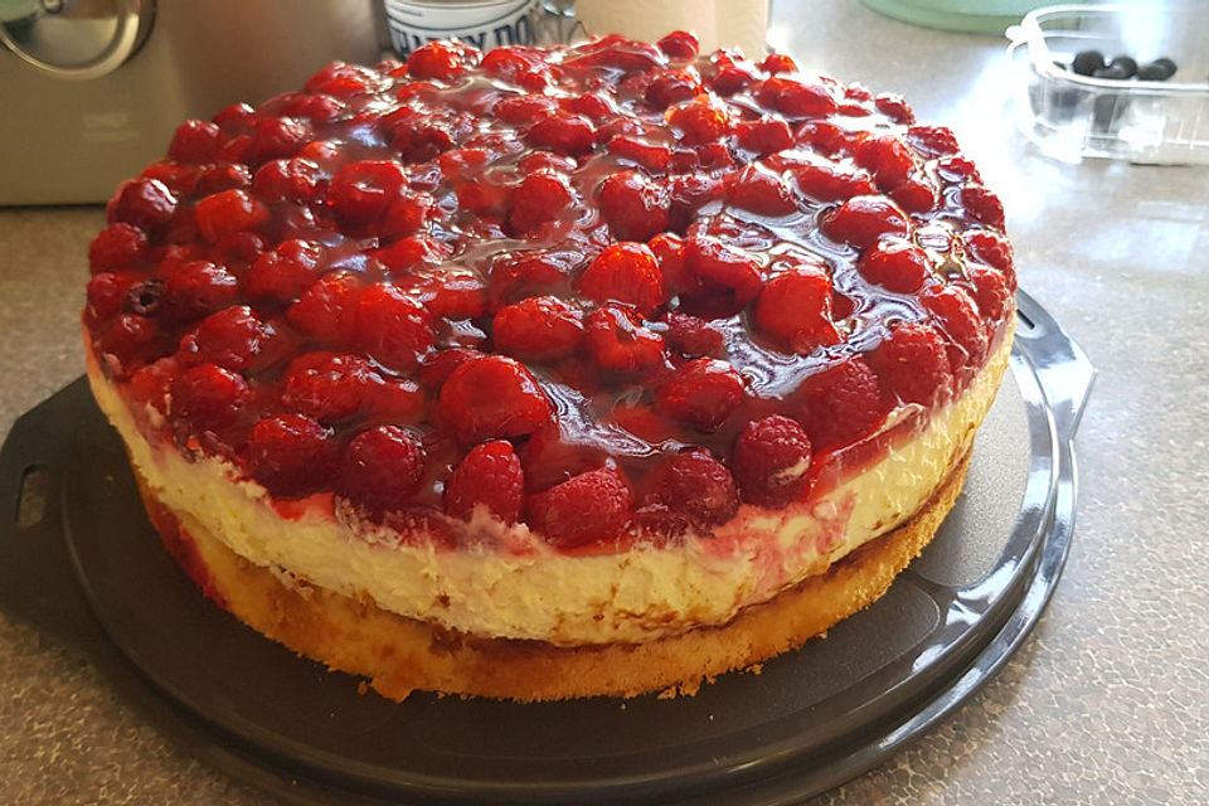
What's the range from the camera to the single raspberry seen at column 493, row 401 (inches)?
~16.5 in.

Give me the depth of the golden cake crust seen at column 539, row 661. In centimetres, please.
~44.4 cm.

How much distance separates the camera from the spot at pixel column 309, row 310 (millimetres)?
~456 mm.

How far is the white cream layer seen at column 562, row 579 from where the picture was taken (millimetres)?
~418 mm.

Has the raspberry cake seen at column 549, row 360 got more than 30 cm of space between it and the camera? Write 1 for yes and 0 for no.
1

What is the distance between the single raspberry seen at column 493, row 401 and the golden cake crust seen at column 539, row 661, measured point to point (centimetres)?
~7.6 cm.

